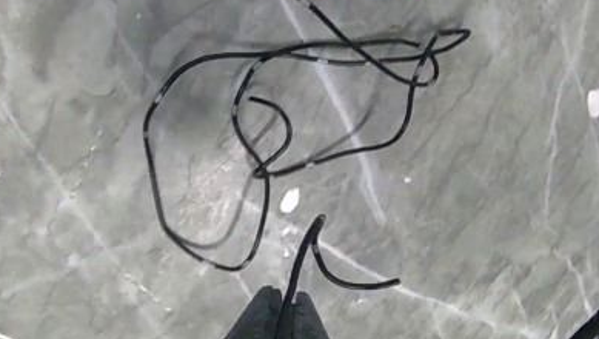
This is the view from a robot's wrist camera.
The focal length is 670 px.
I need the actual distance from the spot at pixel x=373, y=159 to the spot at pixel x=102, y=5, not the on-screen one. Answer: About 9 cm.
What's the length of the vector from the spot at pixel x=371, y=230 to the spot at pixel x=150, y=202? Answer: About 7 cm.
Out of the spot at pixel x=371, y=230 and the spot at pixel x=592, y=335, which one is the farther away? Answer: The spot at pixel x=592, y=335.
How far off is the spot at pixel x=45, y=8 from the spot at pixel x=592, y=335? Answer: About 23 cm.
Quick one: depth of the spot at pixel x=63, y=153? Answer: About 18 cm.
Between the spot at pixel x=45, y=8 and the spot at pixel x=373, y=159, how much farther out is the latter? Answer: About 4 cm.
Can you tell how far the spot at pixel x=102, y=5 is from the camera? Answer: About 17 cm.
